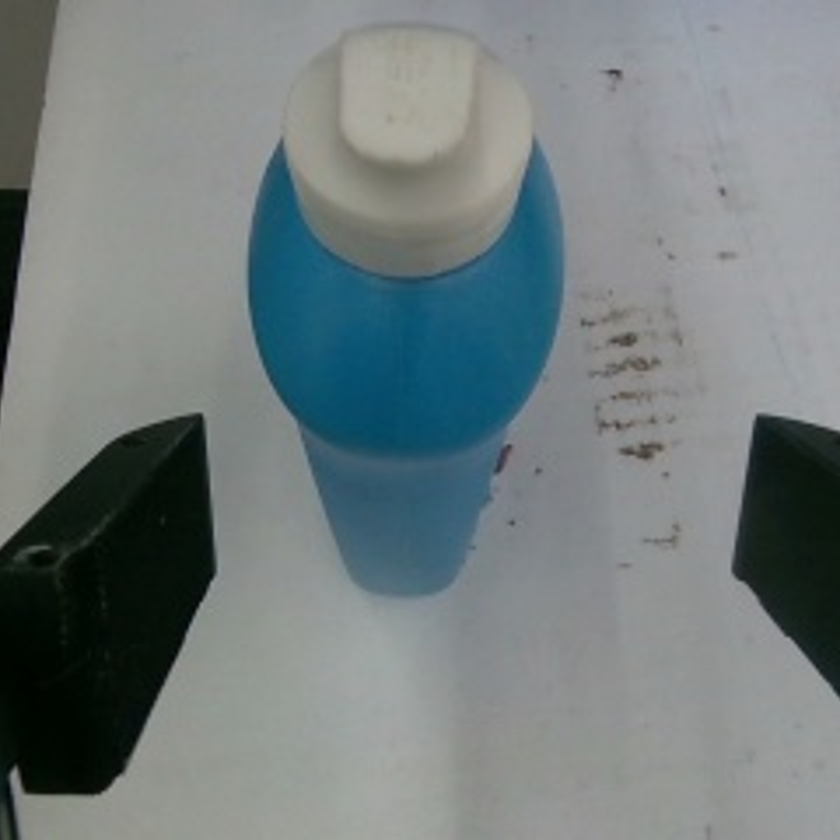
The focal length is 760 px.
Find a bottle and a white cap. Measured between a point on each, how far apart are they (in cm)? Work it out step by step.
Bottle: pixel (404, 281), depth ≈ 10.3 cm
White cap: pixel (407, 131), depth ≈ 8.6 cm
Difference across the image ≈ 1.4 cm
Depth difference = 10.3 - 8.6 = 1.7 cm
Distance = √(difference across the image² + depth difference²) = √(1.4² + 1.7²) = 2.2 cm
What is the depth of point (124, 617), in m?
0.07
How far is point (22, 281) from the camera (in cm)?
30.4
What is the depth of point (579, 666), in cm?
25.3
